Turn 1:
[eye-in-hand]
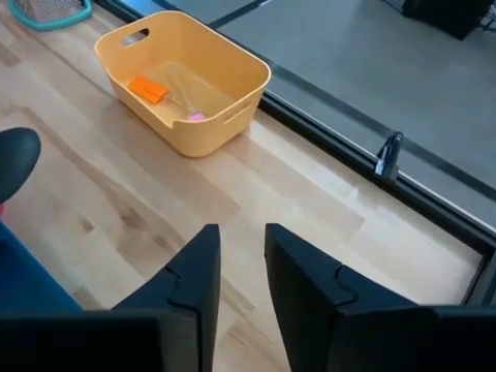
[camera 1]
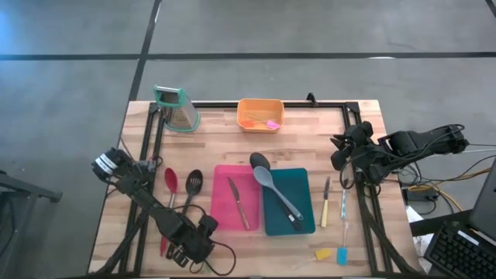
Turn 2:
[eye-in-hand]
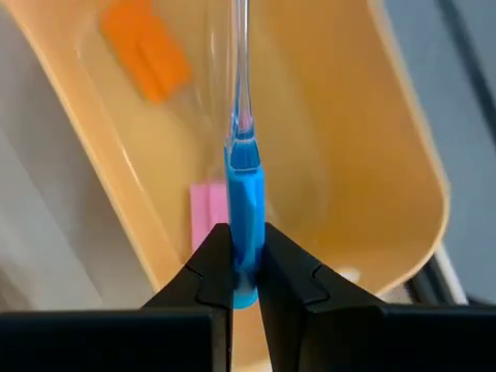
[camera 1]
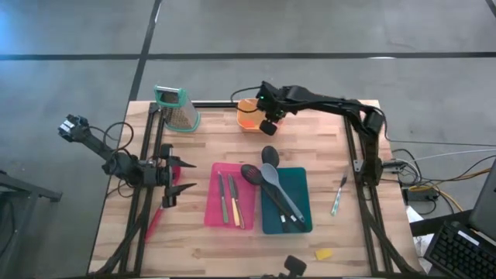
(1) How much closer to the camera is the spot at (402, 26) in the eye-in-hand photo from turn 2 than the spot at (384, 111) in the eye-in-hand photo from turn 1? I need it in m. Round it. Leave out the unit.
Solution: 1.05
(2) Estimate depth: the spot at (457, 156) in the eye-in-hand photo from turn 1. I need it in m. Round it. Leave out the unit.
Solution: 1.71
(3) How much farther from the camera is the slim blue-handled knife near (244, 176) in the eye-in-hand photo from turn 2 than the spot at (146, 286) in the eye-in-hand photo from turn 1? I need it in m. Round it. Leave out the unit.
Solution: 0.02
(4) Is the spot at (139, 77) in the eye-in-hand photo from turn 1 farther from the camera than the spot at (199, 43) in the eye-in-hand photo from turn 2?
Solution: Yes.
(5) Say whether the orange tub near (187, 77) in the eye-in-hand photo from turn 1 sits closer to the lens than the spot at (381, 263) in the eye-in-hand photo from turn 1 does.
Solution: No.
